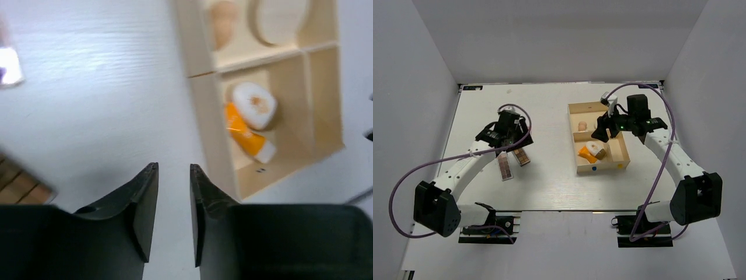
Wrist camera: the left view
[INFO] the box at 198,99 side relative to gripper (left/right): right
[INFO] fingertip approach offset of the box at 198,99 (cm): 15.9
